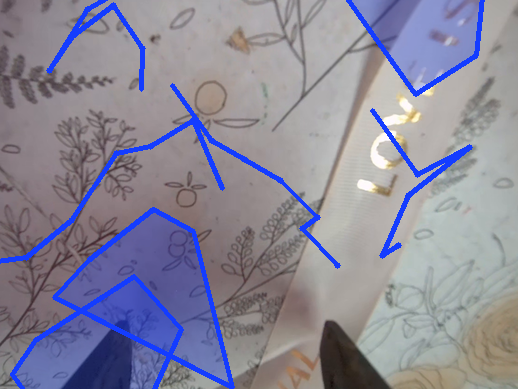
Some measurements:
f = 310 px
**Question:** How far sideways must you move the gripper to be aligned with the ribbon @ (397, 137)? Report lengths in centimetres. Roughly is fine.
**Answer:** About 5 centimeters to the right.

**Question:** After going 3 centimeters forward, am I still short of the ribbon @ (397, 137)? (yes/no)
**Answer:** no

